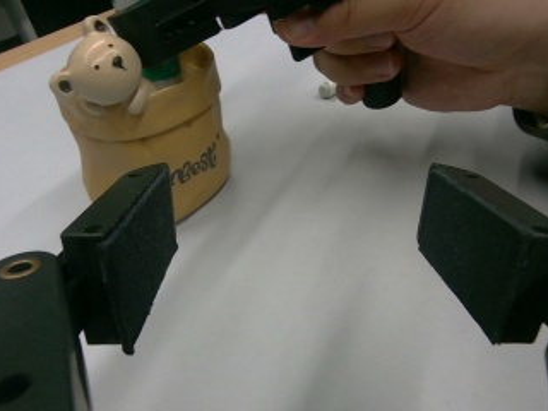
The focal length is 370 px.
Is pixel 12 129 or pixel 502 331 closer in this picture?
pixel 502 331

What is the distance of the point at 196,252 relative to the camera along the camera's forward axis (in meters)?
0.198

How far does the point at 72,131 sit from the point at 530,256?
0.183 meters

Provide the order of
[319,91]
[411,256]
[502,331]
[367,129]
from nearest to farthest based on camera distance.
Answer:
[502,331] → [411,256] → [367,129] → [319,91]

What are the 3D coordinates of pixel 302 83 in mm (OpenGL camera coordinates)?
(25, 107, -324)

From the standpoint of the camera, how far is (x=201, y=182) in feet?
0.669

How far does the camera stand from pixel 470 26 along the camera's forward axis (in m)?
0.164

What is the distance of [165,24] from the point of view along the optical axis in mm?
151

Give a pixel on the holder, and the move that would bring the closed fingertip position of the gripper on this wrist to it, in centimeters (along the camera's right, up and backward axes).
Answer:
[158, 146], offset (-5.8, 2.3, -6.7)

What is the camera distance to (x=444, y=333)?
161 millimetres

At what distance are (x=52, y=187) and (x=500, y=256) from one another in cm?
25.0

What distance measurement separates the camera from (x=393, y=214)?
8.35 inches

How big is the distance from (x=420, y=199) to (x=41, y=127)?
0.282 metres

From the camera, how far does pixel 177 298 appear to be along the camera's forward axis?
178mm

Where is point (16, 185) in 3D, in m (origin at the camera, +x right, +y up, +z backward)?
(-0.168, 0.013, -0.240)

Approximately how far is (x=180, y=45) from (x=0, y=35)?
184.8 centimetres

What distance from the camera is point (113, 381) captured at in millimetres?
152

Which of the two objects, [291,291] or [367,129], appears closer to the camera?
[291,291]
